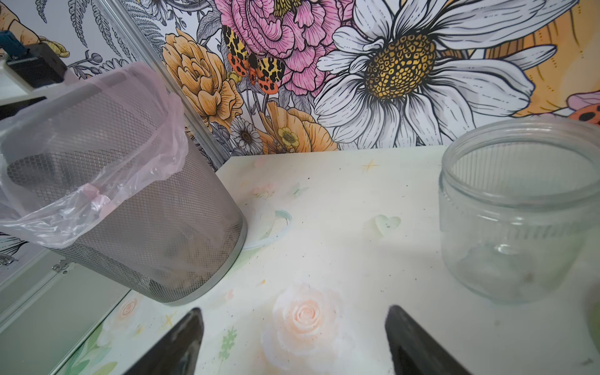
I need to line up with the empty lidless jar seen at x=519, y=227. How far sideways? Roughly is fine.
It's 13 cm right.

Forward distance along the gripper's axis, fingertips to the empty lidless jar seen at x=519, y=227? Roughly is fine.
Approximately 4 cm.

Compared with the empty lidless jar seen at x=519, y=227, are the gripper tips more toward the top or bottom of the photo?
The gripper tips are closer to the bottom edge than the empty lidless jar seen at x=519, y=227.

